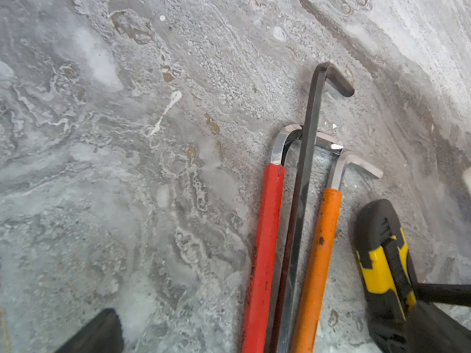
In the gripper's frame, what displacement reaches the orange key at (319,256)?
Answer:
right 3cm, down 4cm and forward 7cm
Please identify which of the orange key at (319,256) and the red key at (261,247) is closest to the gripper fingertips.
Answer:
the red key
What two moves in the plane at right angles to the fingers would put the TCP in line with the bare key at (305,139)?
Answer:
right 3cm and up 2cm
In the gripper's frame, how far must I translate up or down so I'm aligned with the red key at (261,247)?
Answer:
down 2cm
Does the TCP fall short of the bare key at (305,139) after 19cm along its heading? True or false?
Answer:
false
